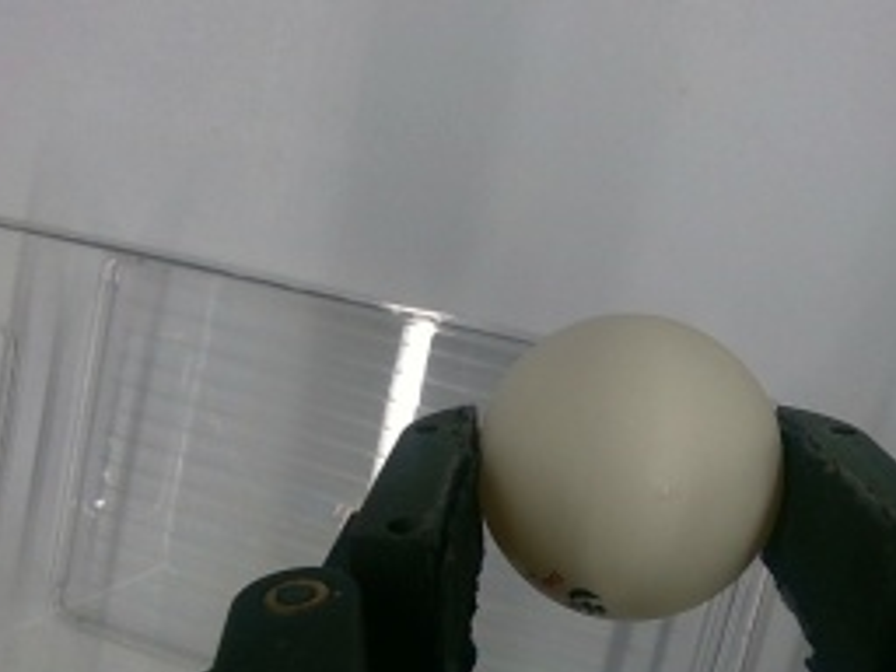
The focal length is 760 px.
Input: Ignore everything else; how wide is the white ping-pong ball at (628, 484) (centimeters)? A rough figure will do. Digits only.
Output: 3
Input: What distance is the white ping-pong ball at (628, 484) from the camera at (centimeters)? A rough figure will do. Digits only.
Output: 8
